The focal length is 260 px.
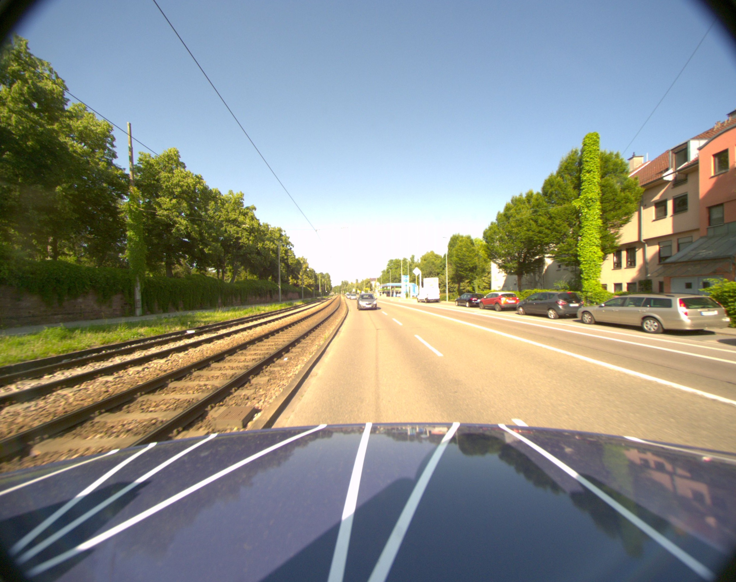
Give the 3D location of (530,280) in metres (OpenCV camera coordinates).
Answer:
(19.80, -1.63, 31.81)

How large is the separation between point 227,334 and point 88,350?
461cm

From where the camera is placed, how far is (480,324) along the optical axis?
12.9 metres

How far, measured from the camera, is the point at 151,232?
77.5 ft

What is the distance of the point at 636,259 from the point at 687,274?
724cm

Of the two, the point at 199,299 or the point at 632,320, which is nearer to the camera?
the point at 632,320

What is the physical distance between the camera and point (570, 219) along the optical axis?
1747cm

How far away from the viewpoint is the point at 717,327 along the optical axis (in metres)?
8.80

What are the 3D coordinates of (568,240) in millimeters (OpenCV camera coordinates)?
(13551, -3600, 17623)

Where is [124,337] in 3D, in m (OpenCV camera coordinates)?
(-8.48, 1.50, 8.96)

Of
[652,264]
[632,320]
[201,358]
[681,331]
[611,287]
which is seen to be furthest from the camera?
[611,287]

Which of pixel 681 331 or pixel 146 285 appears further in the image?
pixel 146 285

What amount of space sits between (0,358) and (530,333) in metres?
15.6

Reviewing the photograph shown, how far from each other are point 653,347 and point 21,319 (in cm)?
2446

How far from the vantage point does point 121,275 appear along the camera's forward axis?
52.5ft

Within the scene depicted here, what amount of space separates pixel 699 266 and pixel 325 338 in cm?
1869

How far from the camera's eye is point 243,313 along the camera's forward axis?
17998 mm

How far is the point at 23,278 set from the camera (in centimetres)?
1143

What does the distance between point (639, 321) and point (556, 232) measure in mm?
9699

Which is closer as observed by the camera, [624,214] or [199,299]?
[624,214]

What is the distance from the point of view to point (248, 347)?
323 inches

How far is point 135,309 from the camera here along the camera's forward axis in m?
16.6

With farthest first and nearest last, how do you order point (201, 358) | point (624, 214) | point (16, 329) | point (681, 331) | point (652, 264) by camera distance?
point (652, 264), point (624, 214), point (16, 329), point (681, 331), point (201, 358)
